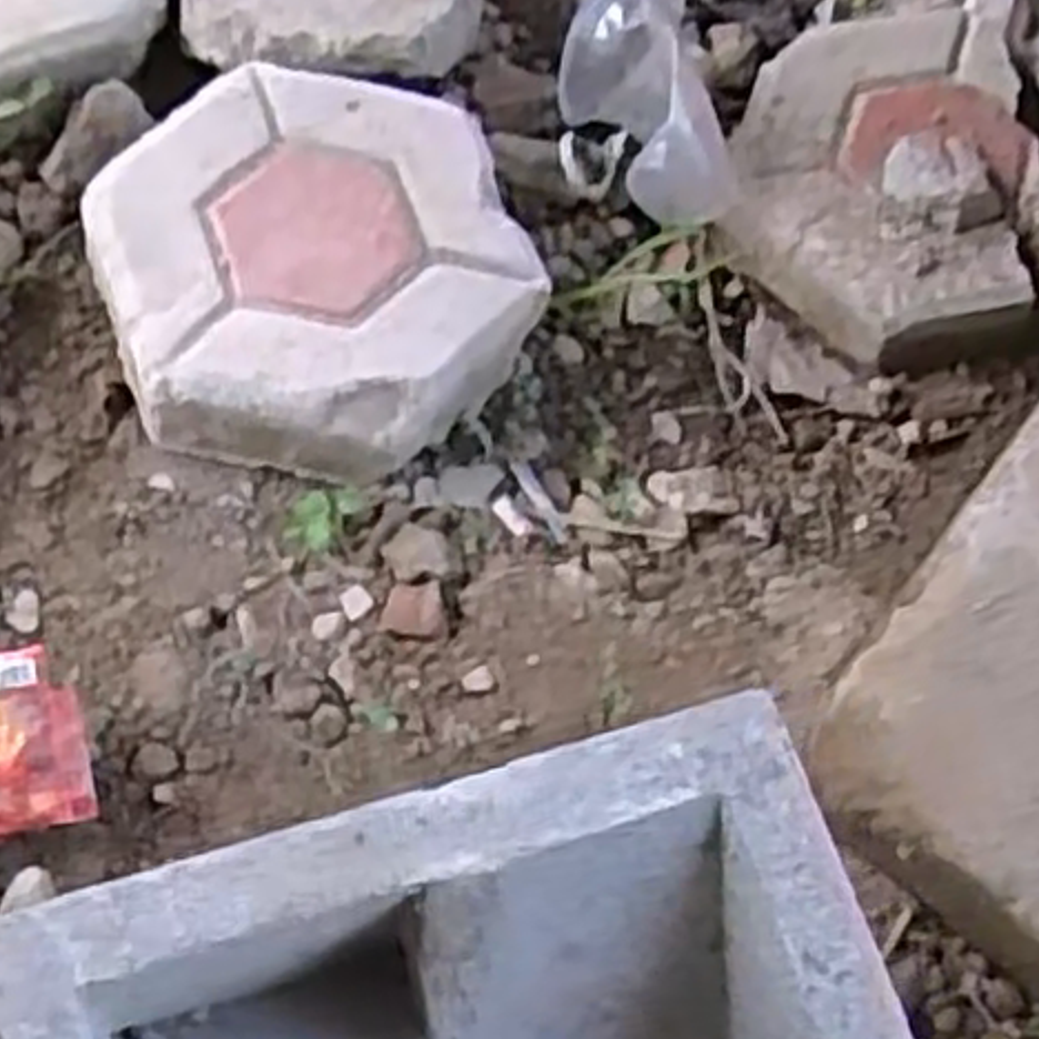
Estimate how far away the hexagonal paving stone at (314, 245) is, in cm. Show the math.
Edges: (91, 271), (549, 273)
Actual size ≈ 22.5 cm
Apparent size = √((549 - 91)² + (273 - 271)²) = 458 px
Focal length ≈ 1470 px
Depth = focal length · actual size / apparent size = 1470 · 22.5 / 458 = 72.2 cm
